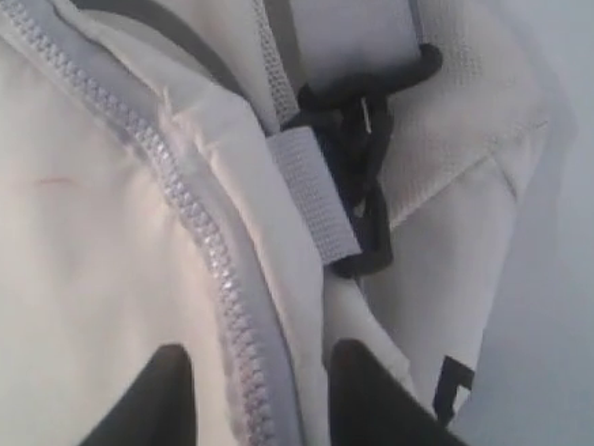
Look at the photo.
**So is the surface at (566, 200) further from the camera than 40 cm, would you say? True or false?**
false

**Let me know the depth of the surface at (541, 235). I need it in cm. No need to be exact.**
around 21 cm

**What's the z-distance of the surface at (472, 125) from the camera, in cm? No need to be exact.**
around 21 cm

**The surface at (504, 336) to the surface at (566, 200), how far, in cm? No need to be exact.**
around 4 cm

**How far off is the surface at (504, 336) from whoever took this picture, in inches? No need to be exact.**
around 8 in

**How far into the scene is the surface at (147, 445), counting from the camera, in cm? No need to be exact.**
around 8 cm

